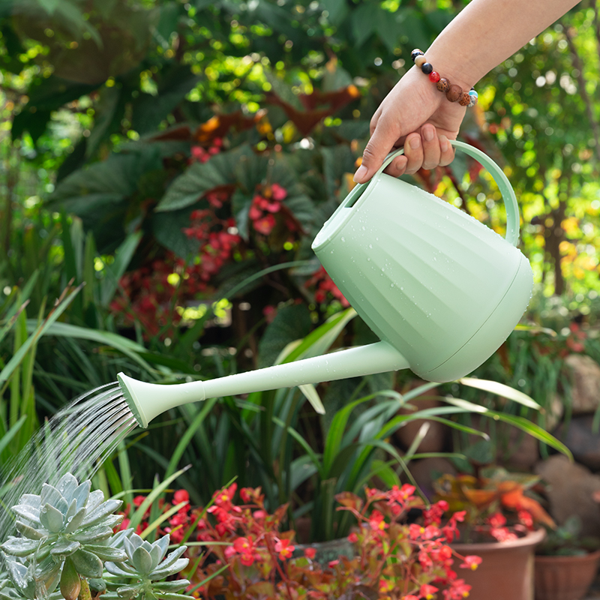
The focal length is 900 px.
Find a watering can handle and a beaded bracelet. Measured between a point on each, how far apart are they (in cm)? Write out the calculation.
Watering can handle: at (496, 177), depth ≈ 75.2 cm
Beaded bracelet: at (444, 82), depth ≈ 74.6 cm
Gap in the image plane ≈ 9.0 cm
Depth gap = 75.2 - 74.6 = 0.6 cm
Total distance = sqrt(gap in the image plane^2 + depth gap^2) = sqrt(9.0^2 + 0.6^2) = 9.0 cm
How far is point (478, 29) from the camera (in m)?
0.725
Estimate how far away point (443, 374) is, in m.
0.699
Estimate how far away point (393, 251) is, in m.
0.679
